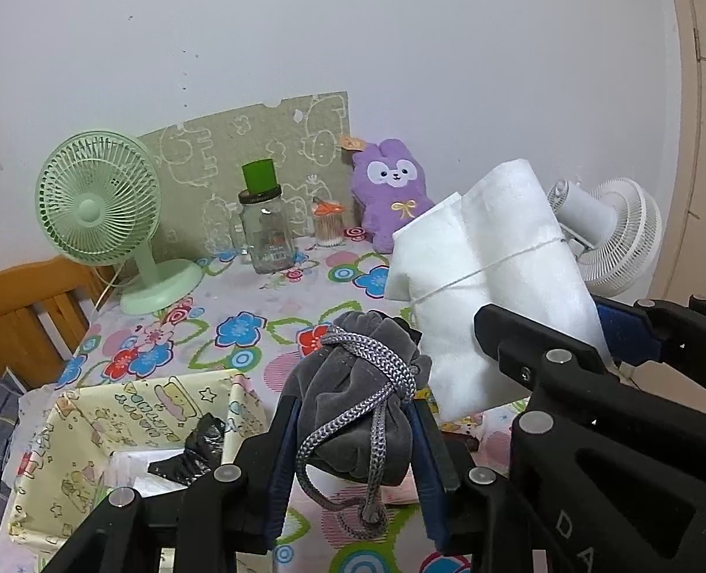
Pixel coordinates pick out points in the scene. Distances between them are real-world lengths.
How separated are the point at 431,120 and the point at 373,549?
0.71 metres

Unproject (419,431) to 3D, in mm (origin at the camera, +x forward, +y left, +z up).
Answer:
(96, -19, -42)

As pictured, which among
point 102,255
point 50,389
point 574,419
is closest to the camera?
point 574,419

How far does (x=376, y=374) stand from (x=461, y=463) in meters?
0.04

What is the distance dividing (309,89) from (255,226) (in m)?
0.28

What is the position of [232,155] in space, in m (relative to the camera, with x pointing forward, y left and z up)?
(0.627, 0.229, 0.255)

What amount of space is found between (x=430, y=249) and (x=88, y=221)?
1.599ft

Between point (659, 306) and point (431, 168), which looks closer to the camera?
point (659, 306)

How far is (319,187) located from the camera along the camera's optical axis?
692mm

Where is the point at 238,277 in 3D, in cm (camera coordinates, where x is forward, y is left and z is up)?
(60.5, 19.9, 1.8)

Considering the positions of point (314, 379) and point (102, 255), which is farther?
point (102, 255)

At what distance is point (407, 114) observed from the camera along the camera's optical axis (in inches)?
25.62

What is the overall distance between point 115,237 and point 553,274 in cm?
53.2

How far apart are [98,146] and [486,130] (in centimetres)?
71.9

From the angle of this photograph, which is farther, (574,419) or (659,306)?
(659,306)

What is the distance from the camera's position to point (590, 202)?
0.62 m

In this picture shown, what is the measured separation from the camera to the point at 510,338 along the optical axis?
0.342ft

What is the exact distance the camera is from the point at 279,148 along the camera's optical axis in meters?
0.64

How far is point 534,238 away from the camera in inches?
4.56

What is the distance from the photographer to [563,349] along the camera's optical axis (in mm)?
82

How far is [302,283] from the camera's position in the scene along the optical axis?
0.56 metres

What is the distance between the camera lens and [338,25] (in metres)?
0.54

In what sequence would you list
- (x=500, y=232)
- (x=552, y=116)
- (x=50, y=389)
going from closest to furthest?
(x=500, y=232) → (x=50, y=389) → (x=552, y=116)
